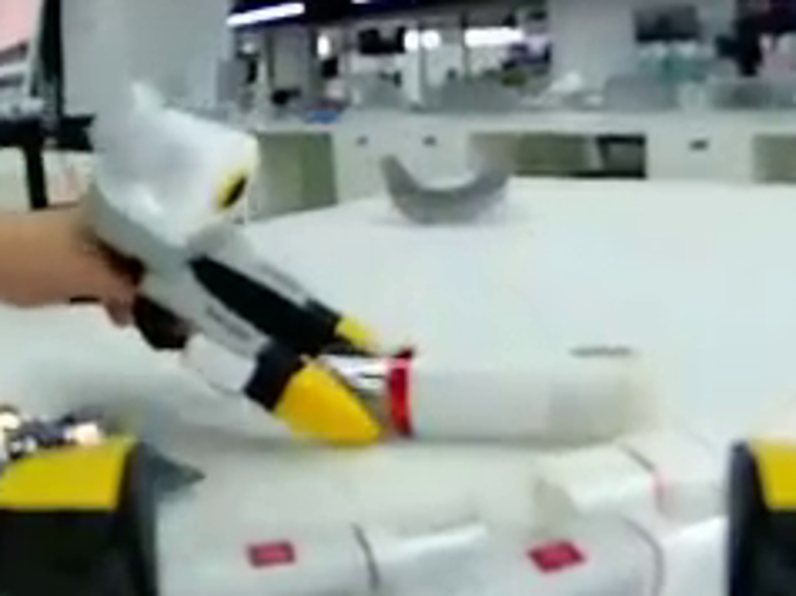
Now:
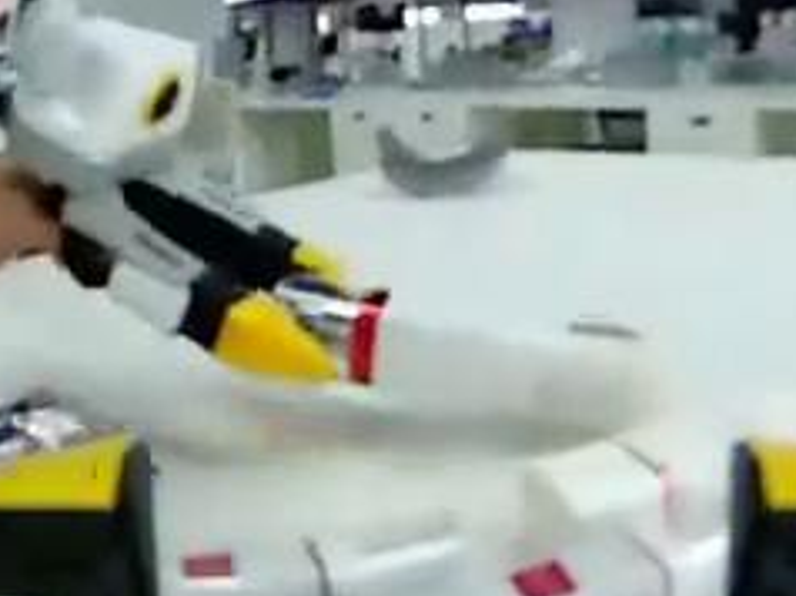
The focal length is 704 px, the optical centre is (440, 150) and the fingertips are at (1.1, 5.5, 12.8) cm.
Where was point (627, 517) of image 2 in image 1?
[623, 506]
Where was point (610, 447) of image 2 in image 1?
[611, 449]
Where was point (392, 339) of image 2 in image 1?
[422, 386]
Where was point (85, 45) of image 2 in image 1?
[168, 139]
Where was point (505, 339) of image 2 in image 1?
[517, 367]
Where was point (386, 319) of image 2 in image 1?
[414, 371]
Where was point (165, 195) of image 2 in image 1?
[230, 273]
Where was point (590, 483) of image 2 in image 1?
[592, 484]
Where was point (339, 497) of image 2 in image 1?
[376, 489]
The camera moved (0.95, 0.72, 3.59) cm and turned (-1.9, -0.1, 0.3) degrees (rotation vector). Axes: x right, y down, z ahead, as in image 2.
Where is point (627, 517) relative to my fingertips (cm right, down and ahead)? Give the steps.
Same point in image 1: (623, 506)
Lens distortion: too large to triangulate
Depth ≈ 18.6 cm
Right of the camera ≈ 5.6 cm
Down from the camera ≈ 11.1 cm
Offset = (right, down, depth) − fingertips = (5.6, 11.1, 18.6) − (1.1, 5.5, 12.8) = (4.5, 5.6, 5.8) cm
Between the fingers? no
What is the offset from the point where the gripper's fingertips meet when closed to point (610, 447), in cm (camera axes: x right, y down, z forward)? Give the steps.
Same point in image 1: (611, 449)
Lens distortion: too large to triangulate
Depth ≈ 21.7 cm
Right of the camera ≈ 5.7 cm
Down from the camera ≈ 10.0 cm
Offset = (right, down, depth) − fingertips = (5.7, 10.0, 21.7) − (1.1, 5.5, 12.8) = (4.6, 4.5, 8.9) cm
Between the fingers? no
